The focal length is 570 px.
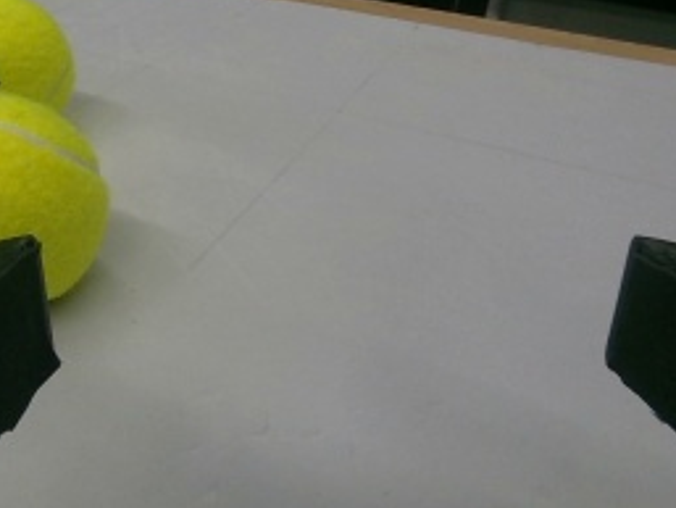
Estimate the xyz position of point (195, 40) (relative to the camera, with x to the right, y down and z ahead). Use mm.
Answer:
(-92, -137, 357)

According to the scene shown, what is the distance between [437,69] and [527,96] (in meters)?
0.054

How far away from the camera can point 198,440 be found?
0.485ft

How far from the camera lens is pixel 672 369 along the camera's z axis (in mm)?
84

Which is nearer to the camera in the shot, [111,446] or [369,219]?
[111,446]

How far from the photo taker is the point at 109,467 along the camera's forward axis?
0.457ft

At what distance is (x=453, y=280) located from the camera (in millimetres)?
205

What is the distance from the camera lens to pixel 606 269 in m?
0.217

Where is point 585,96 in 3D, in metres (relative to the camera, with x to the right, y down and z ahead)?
(0.135, -0.088, 0.328)

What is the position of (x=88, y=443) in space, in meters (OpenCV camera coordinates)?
(-0.065, 0.049, 0.143)

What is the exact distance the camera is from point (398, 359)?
175 mm

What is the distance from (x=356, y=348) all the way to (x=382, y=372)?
0.037 feet

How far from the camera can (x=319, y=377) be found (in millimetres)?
167

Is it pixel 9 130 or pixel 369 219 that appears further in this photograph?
pixel 369 219

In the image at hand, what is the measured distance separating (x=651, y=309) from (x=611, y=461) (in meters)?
0.088

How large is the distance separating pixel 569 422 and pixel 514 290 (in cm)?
5.2

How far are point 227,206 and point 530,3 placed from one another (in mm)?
1491

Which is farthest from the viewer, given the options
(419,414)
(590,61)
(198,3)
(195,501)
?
(198,3)

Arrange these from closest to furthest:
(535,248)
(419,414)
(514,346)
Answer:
1. (419,414)
2. (514,346)
3. (535,248)

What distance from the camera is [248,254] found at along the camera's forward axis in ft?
0.672

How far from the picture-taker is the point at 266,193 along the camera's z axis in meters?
0.234

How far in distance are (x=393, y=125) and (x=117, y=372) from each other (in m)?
0.183
